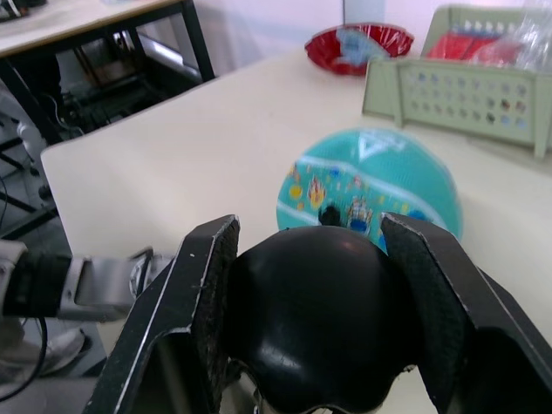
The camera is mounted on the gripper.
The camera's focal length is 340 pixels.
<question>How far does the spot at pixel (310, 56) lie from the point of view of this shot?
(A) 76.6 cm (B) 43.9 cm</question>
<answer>A</answer>
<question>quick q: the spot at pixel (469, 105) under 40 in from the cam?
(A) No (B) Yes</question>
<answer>B</answer>
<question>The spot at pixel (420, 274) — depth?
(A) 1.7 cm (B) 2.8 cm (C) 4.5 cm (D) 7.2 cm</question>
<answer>D</answer>
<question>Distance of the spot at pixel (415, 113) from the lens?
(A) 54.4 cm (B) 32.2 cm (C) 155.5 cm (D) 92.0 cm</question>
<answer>A</answer>
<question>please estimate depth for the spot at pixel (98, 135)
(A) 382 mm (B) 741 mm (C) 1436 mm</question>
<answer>B</answer>
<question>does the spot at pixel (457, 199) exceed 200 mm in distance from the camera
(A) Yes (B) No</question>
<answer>A</answer>
